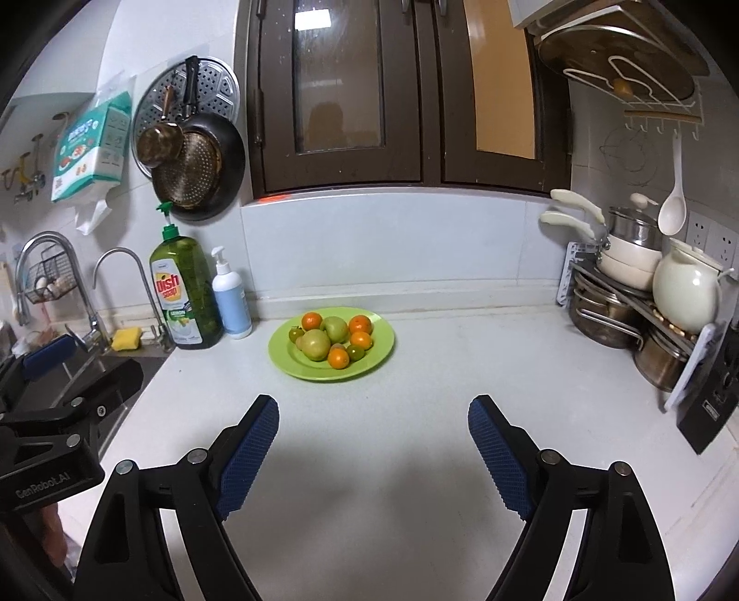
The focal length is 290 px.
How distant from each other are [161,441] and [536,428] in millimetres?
530

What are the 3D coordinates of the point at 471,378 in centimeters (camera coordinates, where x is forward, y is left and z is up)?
(42.0, -15.4, -9.5)

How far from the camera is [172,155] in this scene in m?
0.372

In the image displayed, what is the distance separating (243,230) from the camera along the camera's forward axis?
1.712ft

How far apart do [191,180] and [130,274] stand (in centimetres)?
34.6

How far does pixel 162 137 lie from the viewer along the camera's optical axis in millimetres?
325

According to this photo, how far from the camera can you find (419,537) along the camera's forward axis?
216 mm

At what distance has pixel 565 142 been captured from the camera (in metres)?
0.491

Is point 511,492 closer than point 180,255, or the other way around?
point 511,492

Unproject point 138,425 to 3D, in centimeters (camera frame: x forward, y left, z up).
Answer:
(31.9, 38.0, -17.4)

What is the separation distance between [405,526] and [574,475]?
0.232 metres

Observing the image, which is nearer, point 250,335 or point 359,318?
point 359,318

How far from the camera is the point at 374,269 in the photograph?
58.1 centimetres

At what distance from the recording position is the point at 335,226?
533 mm

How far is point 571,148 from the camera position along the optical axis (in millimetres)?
491

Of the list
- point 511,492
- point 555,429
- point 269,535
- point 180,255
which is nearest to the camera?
point 511,492

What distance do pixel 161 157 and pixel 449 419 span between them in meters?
0.657

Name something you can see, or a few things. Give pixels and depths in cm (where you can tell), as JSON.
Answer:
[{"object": "brown cabinet door", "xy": [340, 88], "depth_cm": 45.9}, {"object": "black box", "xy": [709, 412]}]
